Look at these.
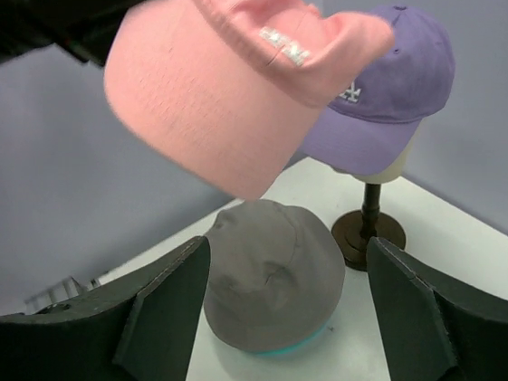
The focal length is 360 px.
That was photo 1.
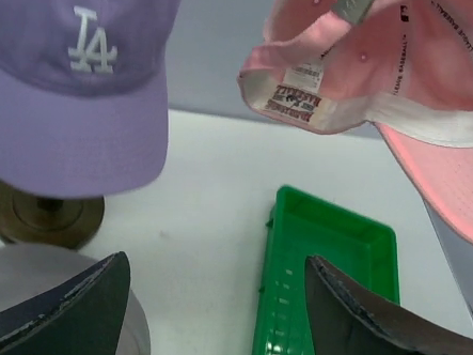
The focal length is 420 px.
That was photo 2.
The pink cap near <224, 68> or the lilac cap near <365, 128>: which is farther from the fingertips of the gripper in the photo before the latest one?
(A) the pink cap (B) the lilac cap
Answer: B
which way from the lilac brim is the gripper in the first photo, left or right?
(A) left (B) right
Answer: A
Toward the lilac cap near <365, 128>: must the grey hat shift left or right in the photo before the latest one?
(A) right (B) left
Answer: A
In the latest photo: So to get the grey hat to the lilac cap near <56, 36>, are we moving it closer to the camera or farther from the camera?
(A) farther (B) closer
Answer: B
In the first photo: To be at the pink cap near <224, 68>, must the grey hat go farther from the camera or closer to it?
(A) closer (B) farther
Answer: A
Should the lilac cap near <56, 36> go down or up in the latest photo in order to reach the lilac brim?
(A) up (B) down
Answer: B
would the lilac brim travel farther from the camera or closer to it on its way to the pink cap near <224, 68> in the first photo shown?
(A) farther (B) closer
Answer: B
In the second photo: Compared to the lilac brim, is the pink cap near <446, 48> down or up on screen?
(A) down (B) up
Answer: B
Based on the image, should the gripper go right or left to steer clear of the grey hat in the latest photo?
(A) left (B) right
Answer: B
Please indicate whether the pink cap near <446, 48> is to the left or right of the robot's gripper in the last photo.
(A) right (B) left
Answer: A
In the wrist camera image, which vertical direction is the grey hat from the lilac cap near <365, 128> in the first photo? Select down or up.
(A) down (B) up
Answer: A
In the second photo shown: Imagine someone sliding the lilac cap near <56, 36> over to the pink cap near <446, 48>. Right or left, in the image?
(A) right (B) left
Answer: A
